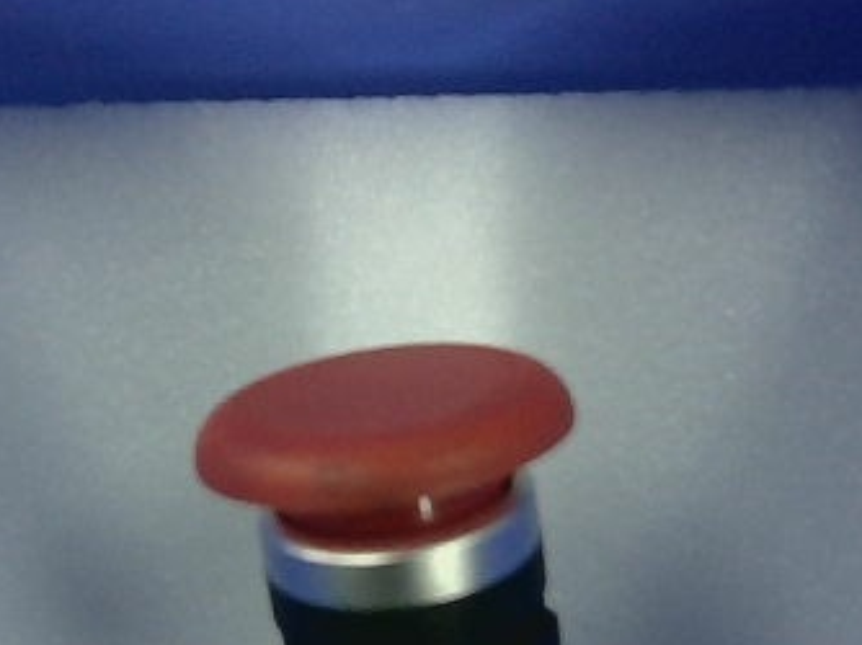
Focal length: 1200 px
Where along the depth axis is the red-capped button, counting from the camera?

~12.3 cm

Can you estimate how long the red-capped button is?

~4.0 cm

